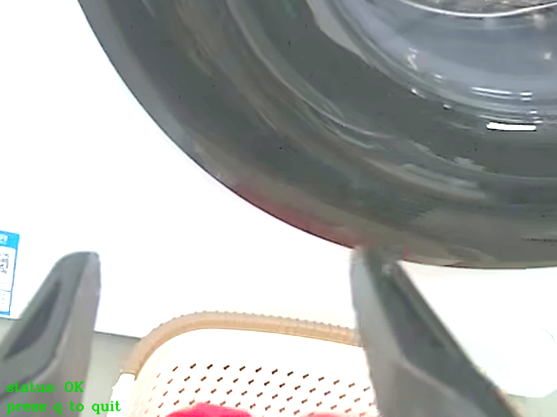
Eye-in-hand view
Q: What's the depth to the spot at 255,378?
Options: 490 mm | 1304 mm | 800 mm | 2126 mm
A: 490 mm
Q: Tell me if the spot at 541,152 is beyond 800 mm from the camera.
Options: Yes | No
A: No
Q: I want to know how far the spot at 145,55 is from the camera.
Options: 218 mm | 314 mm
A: 314 mm
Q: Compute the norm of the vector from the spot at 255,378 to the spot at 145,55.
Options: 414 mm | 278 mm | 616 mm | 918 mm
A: 278 mm
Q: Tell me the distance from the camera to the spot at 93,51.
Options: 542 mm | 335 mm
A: 335 mm
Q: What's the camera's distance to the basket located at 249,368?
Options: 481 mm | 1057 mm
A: 481 mm
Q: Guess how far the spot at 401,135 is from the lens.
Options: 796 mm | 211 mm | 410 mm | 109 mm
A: 410 mm
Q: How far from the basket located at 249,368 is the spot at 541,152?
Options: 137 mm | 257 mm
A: 257 mm
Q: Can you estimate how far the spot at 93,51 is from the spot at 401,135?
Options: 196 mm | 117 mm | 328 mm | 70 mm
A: 196 mm
